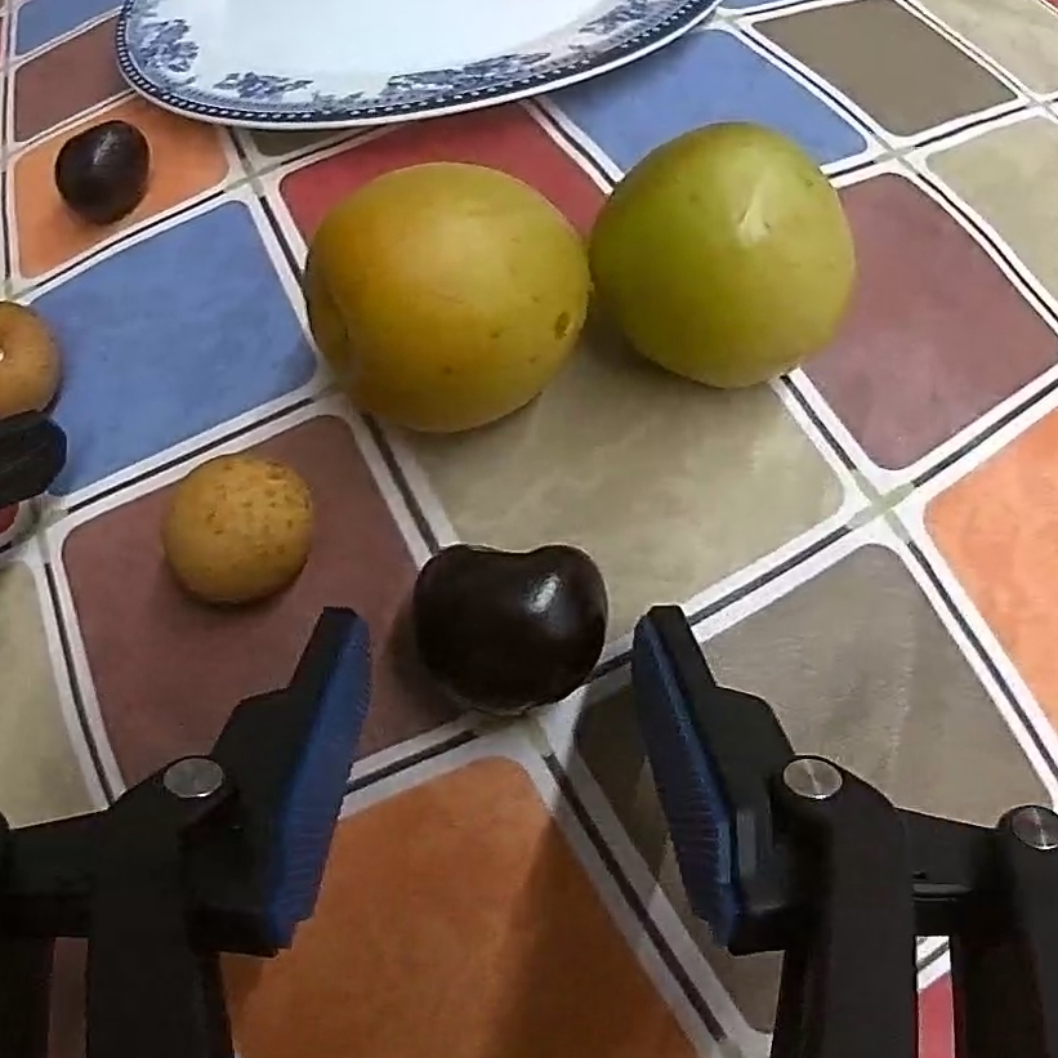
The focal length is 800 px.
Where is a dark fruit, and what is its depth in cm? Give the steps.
Location: (513, 629)
Edges: (414, 630), (606, 630)
Size in the image = 606 - 414 = 192 px
Actual size ≈ 2.9 cm
Depth = focal length · actual size / size in the image = 800 · 2.9 / 192 = 12.1 cm
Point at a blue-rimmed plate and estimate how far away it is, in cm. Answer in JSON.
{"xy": [277, 18], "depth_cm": 23.8}
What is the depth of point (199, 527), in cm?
12.6
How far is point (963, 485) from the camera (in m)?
0.139
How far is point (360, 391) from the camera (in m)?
0.137
